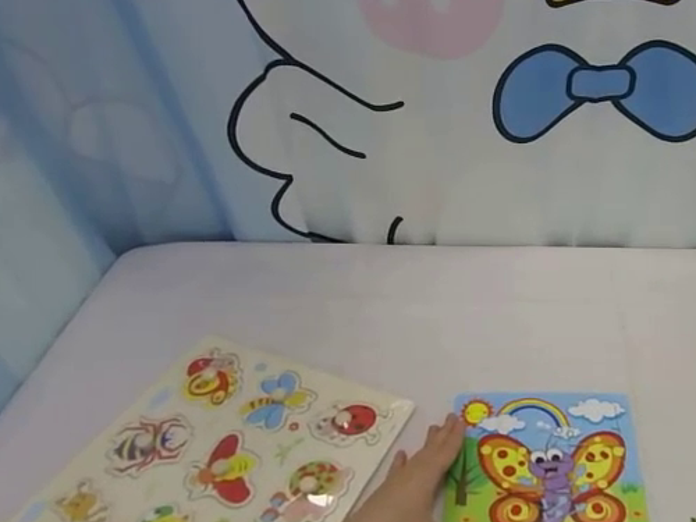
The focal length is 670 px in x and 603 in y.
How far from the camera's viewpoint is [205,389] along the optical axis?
0.637 m

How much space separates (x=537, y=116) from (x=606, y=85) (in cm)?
7.1

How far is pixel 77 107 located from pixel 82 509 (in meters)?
0.395

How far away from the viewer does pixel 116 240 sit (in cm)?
81.5

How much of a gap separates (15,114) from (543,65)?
0.448 m

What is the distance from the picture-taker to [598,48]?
553 mm

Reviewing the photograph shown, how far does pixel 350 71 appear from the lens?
60.3 centimetres

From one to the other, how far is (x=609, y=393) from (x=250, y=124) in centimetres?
44.3

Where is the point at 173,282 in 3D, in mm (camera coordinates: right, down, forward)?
(-171, 22, 755)

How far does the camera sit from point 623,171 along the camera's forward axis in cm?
62.6

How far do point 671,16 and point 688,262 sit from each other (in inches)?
11.45

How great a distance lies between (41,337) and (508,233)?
1.474ft

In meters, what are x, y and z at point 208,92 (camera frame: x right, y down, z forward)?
(-0.120, -0.166, 0.633)

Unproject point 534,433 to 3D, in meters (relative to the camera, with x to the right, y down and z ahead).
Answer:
(0.150, 0.156, 0.540)

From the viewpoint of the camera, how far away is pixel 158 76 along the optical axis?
0.649m

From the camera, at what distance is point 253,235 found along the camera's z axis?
76.4 cm

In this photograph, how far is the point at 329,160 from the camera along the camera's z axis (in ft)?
2.284

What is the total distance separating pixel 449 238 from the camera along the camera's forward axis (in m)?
0.742
